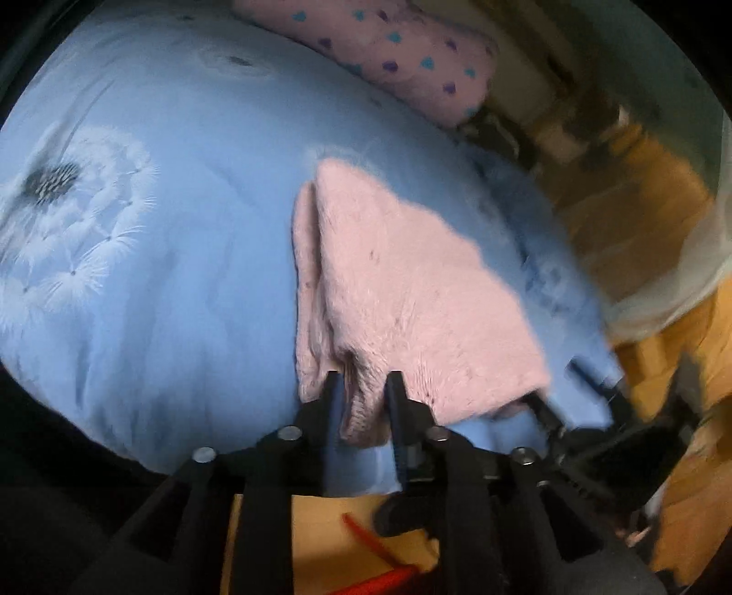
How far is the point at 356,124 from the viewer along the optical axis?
1.304 feet

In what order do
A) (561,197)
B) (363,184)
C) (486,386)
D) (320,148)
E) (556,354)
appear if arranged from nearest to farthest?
(486,386) < (363,184) < (320,148) < (556,354) < (561,197)

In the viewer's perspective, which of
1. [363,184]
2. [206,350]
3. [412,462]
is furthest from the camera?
[363,184]

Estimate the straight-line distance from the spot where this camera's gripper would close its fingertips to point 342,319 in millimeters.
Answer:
32

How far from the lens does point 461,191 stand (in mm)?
541

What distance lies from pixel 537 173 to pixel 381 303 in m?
1.422

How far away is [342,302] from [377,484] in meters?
0.115

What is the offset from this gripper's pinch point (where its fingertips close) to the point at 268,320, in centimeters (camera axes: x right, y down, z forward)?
(-5.9, -2.7, 3.2)

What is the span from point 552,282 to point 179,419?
71.5 cm

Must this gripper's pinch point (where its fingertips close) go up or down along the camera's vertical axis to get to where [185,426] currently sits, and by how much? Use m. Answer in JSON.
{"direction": "down", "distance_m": 0.022}

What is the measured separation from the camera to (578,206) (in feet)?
2.747

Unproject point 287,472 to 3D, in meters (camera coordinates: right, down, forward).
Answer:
(-0.021, 0.043, 0.063)

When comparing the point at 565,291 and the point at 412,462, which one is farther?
the point at 565,291

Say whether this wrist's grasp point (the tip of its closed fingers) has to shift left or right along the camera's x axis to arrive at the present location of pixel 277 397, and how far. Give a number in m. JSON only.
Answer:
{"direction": "left", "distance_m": 0.048}

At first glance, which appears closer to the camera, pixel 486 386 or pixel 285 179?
pixel 486 386

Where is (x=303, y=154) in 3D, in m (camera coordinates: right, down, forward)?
(-0.069, -0.166, 0.266)

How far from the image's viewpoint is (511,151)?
1050mm

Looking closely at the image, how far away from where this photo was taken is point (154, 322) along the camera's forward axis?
113mm

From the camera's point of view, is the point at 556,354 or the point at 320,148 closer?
the point at 320,148

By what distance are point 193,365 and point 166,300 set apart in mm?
38

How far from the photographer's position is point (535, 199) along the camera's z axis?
767mm

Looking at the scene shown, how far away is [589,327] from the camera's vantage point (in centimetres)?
66.9

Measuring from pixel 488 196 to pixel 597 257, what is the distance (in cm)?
50.3

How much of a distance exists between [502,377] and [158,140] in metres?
0.331

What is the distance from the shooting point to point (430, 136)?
2.153 feet

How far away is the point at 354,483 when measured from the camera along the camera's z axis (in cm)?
14.3

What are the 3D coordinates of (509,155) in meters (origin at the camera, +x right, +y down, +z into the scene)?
(0.667, -0.710, 1.045)
